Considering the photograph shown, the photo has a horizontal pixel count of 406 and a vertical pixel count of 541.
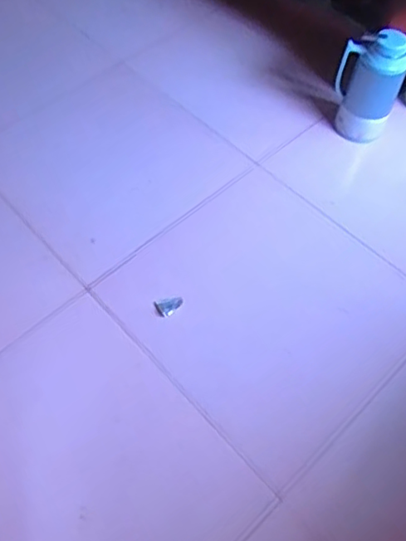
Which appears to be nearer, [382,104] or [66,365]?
[66,365]

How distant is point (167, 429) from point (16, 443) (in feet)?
1.007

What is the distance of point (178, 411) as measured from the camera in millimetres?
1237

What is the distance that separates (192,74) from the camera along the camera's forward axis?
6.011 feet

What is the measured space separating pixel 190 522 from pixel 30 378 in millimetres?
432

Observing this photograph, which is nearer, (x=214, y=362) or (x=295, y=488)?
(x=295, y=488)

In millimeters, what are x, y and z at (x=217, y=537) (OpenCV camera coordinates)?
(21, 477, 1110)

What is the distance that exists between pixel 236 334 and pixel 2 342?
523 mm

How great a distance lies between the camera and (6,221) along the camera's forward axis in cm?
149.8

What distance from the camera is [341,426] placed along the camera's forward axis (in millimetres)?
1222

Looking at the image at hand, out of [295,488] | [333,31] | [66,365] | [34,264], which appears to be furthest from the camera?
[333,31]

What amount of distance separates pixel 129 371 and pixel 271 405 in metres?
0.306

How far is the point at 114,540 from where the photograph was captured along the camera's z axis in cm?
111.4

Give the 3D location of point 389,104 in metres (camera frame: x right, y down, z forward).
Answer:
(0.487, -0.435, 1.512)

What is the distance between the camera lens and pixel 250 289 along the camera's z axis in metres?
1.387

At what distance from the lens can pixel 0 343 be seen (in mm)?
1277

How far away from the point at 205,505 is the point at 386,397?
45.1cm

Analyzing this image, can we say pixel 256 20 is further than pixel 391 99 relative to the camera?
Yes

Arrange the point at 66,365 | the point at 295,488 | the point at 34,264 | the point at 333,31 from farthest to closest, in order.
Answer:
the point at 333,31
the point at 34,264
the point at 66,365
the point at 295,488

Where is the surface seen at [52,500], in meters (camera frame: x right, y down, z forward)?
(-0.291, 0.439, 1.141)

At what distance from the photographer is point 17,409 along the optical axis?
1.209 metres

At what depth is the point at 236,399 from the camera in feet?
4.120

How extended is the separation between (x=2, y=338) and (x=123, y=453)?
14.44 inches
